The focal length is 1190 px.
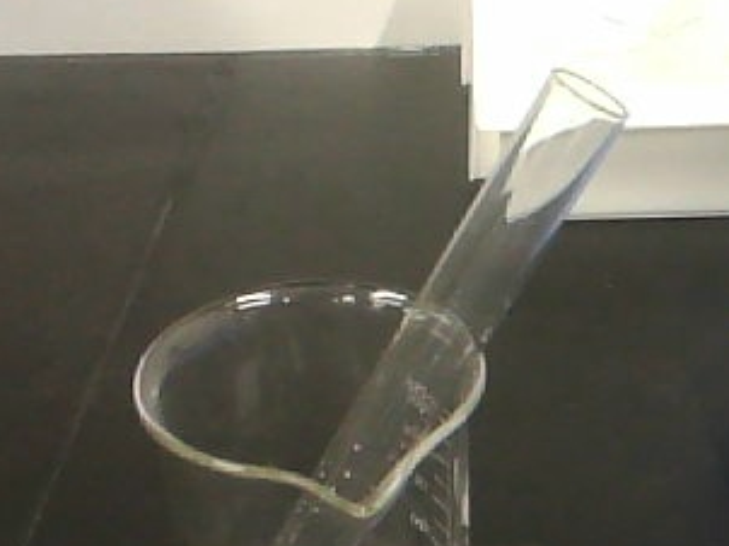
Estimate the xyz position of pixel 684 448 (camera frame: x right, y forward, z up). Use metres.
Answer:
(0.104, 0.385, -0.057)

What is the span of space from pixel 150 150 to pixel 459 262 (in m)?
0.416

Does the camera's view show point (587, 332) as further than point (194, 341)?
Yes

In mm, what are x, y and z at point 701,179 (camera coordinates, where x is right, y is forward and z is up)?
(146, 519, 40)

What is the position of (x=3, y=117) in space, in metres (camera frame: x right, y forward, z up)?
(-0.207, 0.692, 0.088)

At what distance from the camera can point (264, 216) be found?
55.8 cm

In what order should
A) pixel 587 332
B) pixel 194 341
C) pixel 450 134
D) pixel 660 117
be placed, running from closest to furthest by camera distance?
pixel 194 341 → pixel 587 332 → pixel 660 117 → pixel 450 134

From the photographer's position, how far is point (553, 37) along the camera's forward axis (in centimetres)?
67.6

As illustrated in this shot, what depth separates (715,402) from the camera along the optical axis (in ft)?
1.332

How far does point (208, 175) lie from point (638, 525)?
12.71 inches

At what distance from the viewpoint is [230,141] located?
2.104ft

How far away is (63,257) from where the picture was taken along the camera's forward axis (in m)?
0.530

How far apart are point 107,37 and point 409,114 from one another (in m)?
0.235

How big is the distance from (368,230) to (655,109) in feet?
0.447

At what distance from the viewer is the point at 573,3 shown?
2.264 feet

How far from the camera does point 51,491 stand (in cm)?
38.4

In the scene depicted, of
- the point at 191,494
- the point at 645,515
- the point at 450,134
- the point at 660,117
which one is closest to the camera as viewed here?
the point at 191,494

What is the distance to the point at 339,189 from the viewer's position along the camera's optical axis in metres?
0.580

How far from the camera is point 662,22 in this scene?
2.201ft

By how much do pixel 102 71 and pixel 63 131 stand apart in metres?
0.100

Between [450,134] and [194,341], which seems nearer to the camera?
[194,341]

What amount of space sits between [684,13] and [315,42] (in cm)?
24.1
